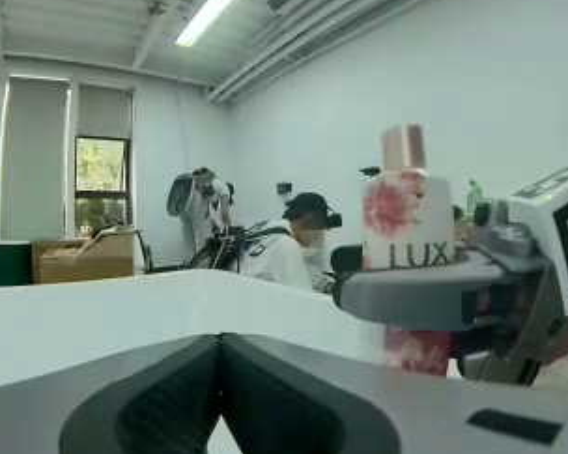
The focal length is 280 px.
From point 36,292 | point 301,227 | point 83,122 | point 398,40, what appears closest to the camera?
point 36,292

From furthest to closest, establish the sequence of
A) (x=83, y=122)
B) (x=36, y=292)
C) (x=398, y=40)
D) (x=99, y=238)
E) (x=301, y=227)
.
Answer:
(x=83, y=122) > (x=398, y=40) > (x=99, y=238) > (x=301, y=227) > (x=36, y=292)

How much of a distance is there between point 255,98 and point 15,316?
12.155 ft

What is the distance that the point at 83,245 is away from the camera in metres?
2.10

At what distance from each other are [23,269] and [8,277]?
0.15 m

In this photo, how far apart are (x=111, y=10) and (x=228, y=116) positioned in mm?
2255

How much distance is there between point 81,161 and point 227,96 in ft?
7.09

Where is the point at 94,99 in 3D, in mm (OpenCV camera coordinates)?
(-2319, -1606, 2784)

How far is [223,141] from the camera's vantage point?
12.910 ft

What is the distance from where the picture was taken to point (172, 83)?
341.6 cm

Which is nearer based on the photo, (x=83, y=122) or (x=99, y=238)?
(x=99, y=238)

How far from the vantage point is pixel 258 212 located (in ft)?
12.03

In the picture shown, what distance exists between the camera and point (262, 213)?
11.879 ft

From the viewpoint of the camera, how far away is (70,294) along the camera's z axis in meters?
0.57

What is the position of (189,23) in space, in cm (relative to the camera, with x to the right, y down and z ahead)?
(-78.1, -185.8, 207.8)

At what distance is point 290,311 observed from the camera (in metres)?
0.61

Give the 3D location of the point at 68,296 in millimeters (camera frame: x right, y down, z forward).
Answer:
(-525, 185, 562)

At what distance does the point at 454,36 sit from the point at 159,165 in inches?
133.80

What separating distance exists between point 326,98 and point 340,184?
0.92 metres

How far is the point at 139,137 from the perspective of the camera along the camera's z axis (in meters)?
3.14

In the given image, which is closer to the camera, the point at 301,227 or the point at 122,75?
the point at 301,227

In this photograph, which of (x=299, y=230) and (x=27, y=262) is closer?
(x=299, y=230)

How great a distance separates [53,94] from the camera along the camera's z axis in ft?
7.84
